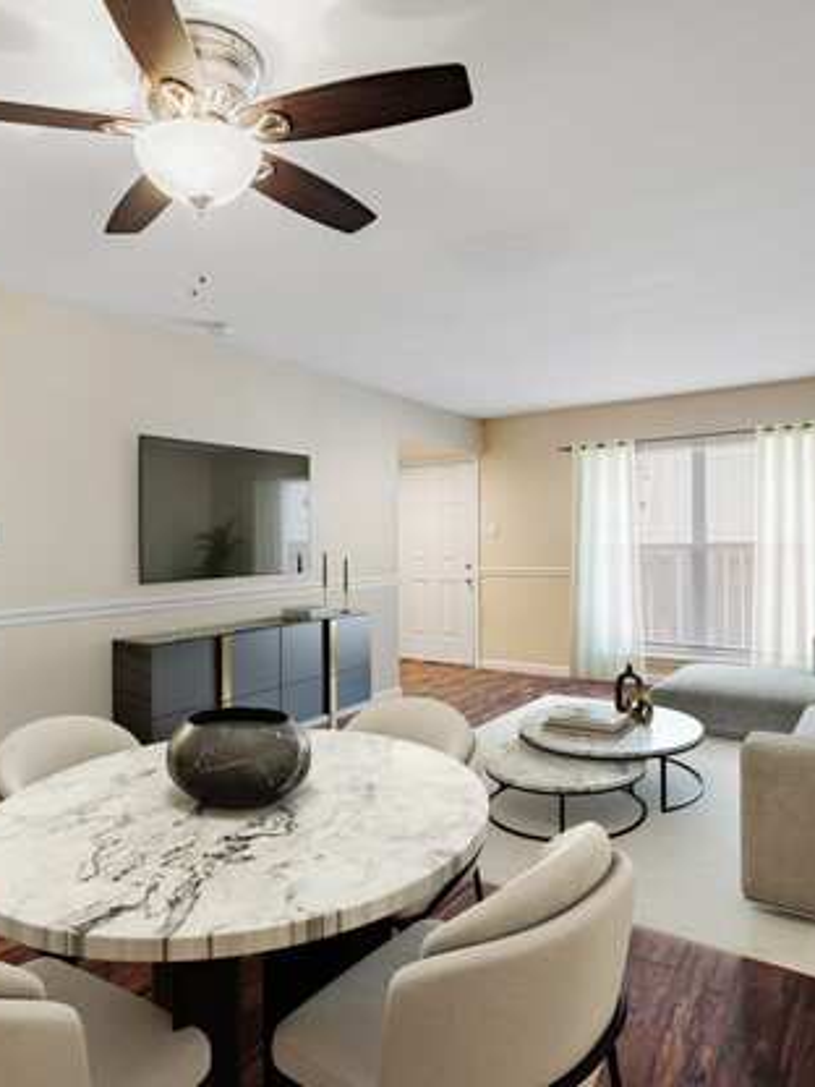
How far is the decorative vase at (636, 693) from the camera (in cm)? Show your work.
Edges: (628, 663), (639, 724)
Real size ≈ 29.5 cm
Size in pixels = √((639 - 628)² + (724 - 663)²) = 62 px
Focal length ≈ 730 px
Distance = focal length × real size / size in pixels = 730 × 29.5 / 62 = 347.3 cm
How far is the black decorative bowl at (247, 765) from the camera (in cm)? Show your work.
Edges: (165, 758), (311, 758)
Real size ≈ 30.3 cm
Size in pixels = 311 - 165 = 146 px
Distance = focal length × real size / size in pixels = 730 × 30.3 / 146 = 151.5 cm
